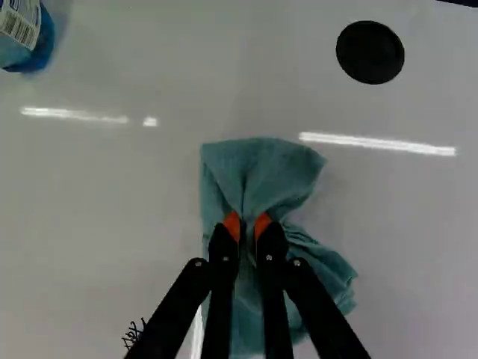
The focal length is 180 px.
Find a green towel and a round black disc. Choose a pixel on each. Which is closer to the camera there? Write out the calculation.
Green towel: pixel (261, 168), depth ≈ 17.8 cm
Round black disc: pixel (369, 51), depth ≈ 22.5 cm
Comparison: 17.8 < 22.5
Answer: green towel
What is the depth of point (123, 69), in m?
0.228
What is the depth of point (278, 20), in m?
0.231
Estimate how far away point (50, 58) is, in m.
0.232
